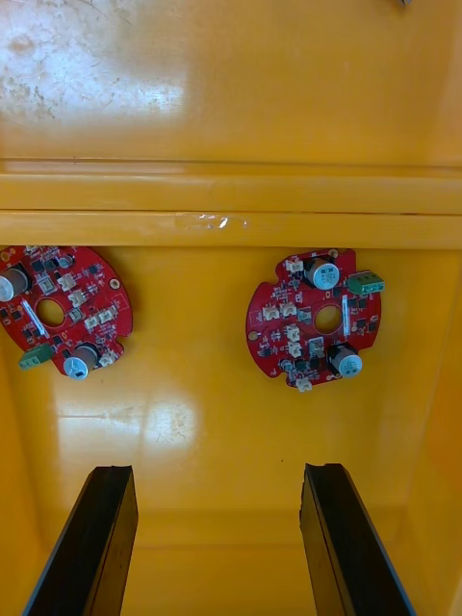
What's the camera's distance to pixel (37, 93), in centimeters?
20.1 cm.
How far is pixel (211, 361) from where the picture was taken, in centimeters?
25.7 cm.
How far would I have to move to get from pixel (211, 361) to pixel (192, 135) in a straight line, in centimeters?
14.2 cm.
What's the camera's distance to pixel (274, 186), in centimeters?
15.7 cm.
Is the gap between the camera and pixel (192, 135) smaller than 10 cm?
No.
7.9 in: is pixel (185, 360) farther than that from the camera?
Yes.
